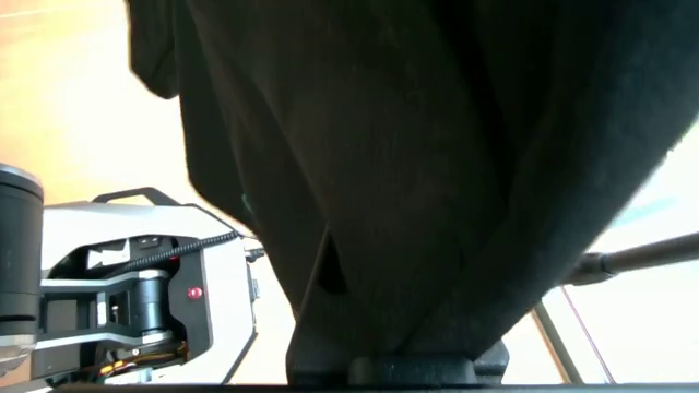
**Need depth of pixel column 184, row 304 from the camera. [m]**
0.843 meters

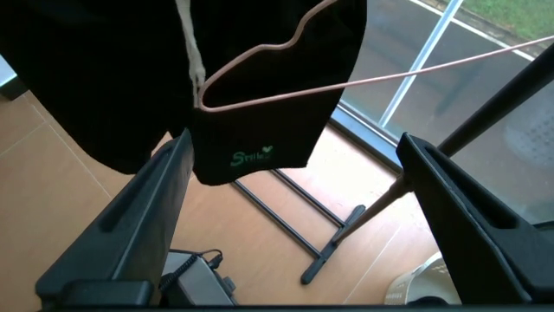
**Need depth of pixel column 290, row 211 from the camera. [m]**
1.230 meters

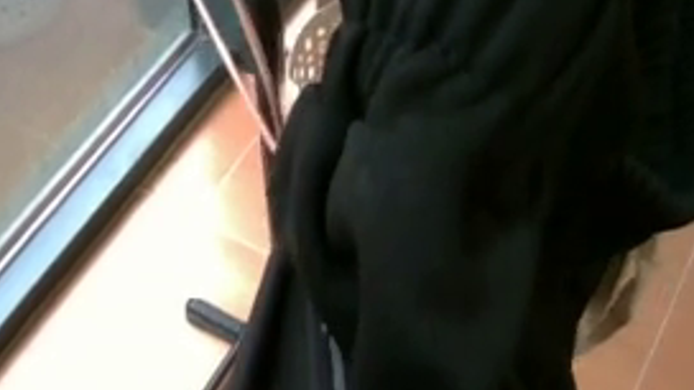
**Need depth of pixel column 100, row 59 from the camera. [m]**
1.381 meters

